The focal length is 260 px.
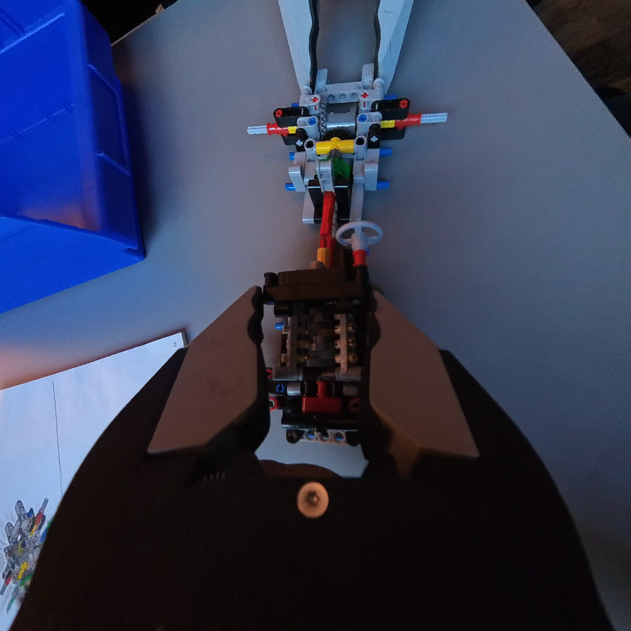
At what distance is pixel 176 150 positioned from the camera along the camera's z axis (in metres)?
0.227

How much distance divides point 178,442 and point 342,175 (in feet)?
0.547

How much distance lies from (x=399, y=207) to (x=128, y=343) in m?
0.229

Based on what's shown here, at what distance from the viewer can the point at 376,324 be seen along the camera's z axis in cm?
10.4

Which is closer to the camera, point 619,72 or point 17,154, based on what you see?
point 17,154

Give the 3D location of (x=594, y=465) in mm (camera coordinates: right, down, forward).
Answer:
(145, 78, 137)

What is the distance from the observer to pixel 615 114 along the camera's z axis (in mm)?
229

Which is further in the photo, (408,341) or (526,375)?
(526,375)

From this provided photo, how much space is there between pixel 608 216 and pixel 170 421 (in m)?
0.236

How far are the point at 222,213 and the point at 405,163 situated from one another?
139 mm

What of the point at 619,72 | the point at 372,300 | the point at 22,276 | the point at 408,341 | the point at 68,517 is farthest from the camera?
the point at 619,72

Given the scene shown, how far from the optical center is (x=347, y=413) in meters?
0.137

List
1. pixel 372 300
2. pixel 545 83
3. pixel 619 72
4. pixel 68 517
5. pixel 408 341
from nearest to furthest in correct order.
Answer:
1. pixel 68 517
2. pixel 408 341
3. pixel 372 300
4. pixel 545 83
5. pixel 619 72

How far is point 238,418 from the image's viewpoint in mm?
68

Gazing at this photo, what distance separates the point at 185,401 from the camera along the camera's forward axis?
2.87 inches

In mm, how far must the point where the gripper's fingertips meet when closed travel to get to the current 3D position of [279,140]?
135

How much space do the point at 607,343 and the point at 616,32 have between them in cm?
132.5

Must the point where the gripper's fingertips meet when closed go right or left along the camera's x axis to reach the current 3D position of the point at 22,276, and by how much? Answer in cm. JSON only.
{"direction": "left", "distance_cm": 21.0}

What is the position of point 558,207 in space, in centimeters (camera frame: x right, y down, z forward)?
(14.4, -6.4, 15.7)

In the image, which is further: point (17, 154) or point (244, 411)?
point (17, 154)

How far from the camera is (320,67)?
0.206 meters

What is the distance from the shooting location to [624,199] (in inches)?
5.90

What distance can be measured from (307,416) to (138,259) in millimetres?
186

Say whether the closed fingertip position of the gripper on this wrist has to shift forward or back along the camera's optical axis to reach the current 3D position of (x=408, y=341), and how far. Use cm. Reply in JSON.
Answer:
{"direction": "back", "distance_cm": 5.8}

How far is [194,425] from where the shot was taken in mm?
67

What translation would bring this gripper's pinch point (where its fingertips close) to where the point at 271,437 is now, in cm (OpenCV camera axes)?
(-2.9, 9.7, 2.4)

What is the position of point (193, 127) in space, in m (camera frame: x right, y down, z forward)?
(-0.105, -0.161, 0.226)
